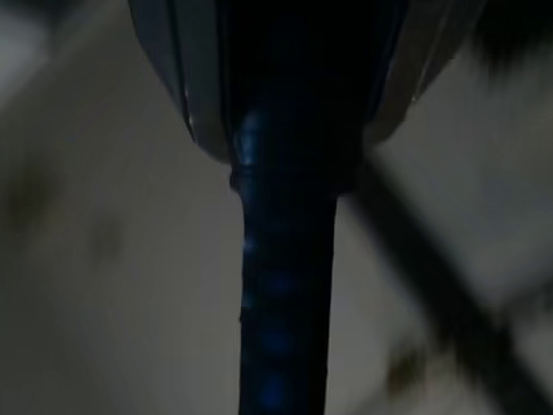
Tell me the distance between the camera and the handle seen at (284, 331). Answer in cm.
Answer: 7.4cm
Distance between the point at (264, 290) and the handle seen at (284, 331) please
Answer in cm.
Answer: 0.7cm
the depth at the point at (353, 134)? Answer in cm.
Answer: 7.6cm
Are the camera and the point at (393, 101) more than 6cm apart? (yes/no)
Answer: Yes
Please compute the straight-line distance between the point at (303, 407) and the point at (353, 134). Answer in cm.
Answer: 4.1cm
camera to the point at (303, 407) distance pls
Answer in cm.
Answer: 7.5cm
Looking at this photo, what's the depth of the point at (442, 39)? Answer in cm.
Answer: 7.3cm
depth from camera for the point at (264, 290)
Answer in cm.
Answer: 7.5cm
